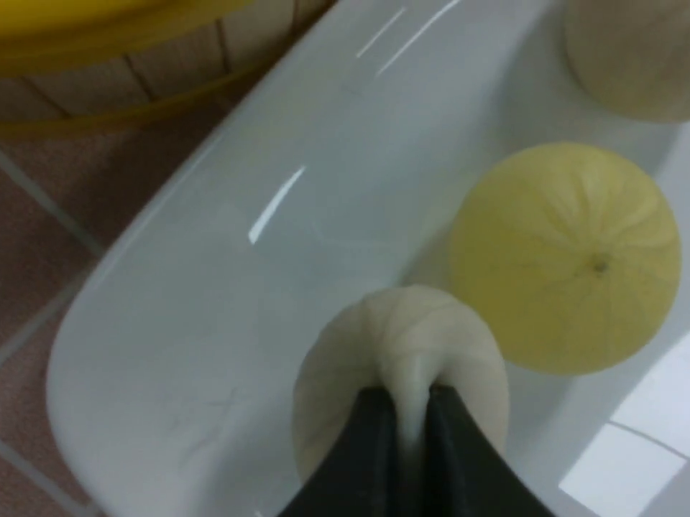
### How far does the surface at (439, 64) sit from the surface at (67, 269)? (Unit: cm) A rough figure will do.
11 cm

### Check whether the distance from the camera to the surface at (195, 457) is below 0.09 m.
No

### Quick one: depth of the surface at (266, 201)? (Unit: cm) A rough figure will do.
16 cm

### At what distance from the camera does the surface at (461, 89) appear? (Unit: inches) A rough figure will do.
7 in

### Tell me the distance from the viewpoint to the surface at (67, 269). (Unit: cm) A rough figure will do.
16 cm

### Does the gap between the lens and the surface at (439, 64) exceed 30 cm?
No

